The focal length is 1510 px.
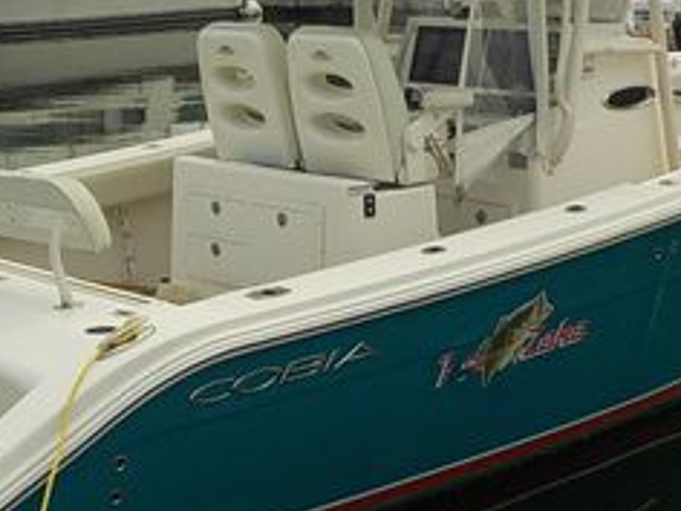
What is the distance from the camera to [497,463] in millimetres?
5257

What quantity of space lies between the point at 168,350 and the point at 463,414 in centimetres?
131

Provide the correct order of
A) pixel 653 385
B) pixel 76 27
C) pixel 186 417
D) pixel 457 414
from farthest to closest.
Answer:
pixel 76 27 > pixel 653 385 > pixel 457 414 > pixel 186 417

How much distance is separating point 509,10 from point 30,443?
9.57ft

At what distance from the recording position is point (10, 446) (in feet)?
12.2

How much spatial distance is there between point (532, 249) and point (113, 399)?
5.34ft

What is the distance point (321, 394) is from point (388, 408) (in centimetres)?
31

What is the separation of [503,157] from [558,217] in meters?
0.67

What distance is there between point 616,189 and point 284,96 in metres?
1.26

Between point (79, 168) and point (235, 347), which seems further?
point (79, 168)

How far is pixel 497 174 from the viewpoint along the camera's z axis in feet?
19.3

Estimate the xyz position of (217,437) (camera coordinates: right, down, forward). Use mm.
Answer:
(-340, 503, 4193)

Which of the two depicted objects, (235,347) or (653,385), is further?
(653,385)

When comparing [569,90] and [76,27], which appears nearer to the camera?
[569,90]

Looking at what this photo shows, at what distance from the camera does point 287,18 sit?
30.2 m

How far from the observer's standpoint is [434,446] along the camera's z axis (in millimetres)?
4914

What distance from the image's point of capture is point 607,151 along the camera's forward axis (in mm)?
6059

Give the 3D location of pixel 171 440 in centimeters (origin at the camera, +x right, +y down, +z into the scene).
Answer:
(-46, 50, 407)

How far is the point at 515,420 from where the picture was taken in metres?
5.19

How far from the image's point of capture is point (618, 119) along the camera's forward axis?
20.1 ft

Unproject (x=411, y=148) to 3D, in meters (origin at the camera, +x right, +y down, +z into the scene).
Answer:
(0.25, -0.38, 5.37)

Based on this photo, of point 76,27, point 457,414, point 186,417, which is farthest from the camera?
point 76,27

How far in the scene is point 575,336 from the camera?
17.2ft
